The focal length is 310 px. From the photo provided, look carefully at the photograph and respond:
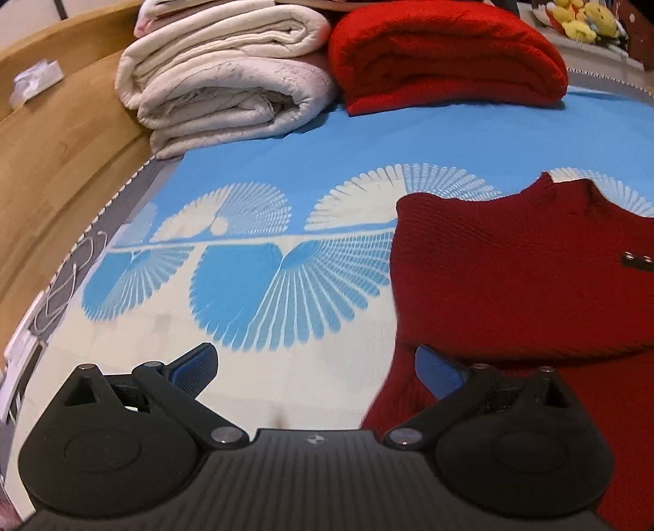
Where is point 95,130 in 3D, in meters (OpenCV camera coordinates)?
(-0.616, -0.391, 0.599)

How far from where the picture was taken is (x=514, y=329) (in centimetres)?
20.8

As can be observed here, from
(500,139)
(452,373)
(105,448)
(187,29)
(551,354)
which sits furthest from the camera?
(187,29)

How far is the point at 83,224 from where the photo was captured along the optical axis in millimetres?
612

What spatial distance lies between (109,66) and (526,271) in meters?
1.08

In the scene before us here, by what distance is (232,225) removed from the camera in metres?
0.44

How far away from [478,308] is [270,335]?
0.19 metres

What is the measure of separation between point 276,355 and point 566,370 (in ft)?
0.84

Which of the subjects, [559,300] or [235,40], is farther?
[235,40]

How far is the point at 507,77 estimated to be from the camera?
46.4 centimetres

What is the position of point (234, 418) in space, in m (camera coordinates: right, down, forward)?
(-0.075, 0.129, 0.240)

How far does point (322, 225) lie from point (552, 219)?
0.29 metres

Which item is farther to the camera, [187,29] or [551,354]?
[187,29]

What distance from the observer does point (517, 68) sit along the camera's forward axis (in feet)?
1.43

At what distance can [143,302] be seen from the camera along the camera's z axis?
1.243 ft

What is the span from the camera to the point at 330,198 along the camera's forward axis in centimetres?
41.7

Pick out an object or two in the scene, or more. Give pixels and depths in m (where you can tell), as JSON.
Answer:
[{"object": "folded bright red garment", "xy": [442, 57], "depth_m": 0.470}, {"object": "dark red knitted sweater", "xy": [519, 278], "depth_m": 0.243}, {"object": "wooden board", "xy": [61, 135]}]

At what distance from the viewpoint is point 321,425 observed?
220mm
